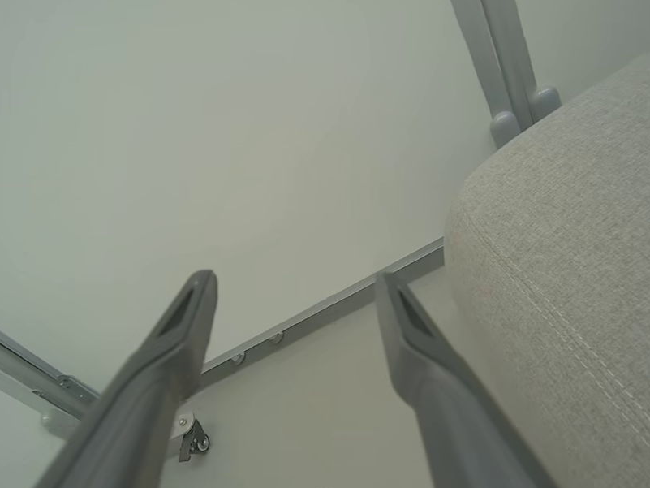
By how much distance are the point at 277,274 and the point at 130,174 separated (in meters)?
0.302

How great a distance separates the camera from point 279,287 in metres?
0.740

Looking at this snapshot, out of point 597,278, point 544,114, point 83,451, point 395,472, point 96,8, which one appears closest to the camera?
point 83,451

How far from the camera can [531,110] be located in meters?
0.627

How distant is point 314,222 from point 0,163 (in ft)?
1.620

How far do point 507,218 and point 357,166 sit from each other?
344 mm

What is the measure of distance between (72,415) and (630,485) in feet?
3.008

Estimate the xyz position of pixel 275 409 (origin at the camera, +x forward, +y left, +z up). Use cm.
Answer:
(73.7, 9.3, -31.3)

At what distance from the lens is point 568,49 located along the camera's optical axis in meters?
0.592

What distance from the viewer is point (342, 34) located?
536mm

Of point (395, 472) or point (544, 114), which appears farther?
point (544, 114)

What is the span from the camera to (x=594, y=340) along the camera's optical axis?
0.230 meters

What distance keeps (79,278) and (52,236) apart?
9.0 centimetres

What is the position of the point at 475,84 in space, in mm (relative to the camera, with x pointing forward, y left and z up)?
(600, -217, 231)

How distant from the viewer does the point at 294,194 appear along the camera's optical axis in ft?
2.117

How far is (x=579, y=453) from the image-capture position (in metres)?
0.230

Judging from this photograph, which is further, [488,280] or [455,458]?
[488,280]

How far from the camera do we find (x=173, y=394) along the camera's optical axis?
0.079 m

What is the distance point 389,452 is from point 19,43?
0.752 m

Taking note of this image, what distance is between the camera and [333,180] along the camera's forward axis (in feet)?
2.112

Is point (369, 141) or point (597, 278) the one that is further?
point (369, 141)

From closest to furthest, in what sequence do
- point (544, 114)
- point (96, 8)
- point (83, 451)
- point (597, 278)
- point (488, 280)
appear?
point (83, 451) < point (597, 278) < point (488, 280) < point (96, 8) < point (544, 114)

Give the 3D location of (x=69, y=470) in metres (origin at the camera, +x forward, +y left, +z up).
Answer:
(0.054, 0.038, -0.034)
